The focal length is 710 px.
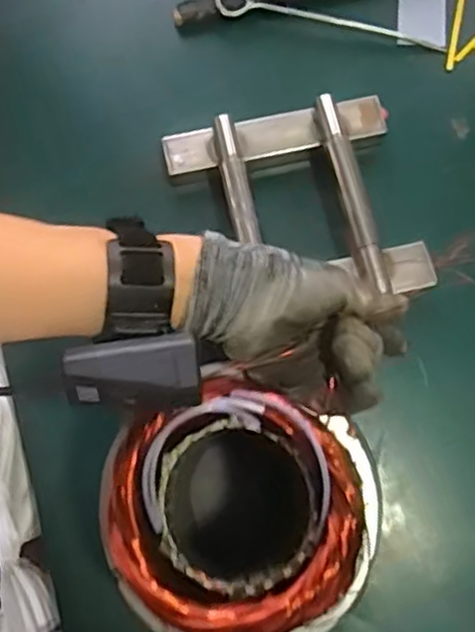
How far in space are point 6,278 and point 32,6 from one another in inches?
16.52

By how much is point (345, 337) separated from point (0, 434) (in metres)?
0.299

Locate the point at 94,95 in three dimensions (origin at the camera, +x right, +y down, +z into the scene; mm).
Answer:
(-143, -220, 671)

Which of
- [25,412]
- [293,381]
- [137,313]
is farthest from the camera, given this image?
[25,412]

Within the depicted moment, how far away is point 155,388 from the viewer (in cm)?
35.2

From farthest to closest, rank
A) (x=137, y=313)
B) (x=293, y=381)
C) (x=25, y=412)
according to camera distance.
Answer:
1. (x=25, y=412)
2. (x=293, y=381)
3. (x=137, y=313)

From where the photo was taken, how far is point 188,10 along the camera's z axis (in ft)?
2.068

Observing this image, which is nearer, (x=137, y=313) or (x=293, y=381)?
(x=137, y=313)

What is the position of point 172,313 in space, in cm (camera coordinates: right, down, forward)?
(-3.5, -0.3, 37.6)

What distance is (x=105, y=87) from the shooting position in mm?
669

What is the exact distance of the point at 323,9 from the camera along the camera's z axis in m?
0.644

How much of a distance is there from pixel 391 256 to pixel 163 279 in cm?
27.3

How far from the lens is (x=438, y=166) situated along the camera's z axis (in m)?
0.632

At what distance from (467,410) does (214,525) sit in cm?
22.3

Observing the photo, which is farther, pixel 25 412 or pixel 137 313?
pixel 25 412

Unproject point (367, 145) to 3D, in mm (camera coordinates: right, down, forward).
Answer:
(116, -153, 626)

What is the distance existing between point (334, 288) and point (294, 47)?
33.5 centimetres

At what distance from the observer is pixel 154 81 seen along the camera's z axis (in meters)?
0.669

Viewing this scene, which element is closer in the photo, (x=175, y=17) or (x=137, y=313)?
(x=137, y=313)

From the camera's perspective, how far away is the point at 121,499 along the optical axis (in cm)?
40.7

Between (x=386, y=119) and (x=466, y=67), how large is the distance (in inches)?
3.80

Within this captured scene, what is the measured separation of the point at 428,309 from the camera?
0.613 m

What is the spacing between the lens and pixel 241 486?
57.3 cm
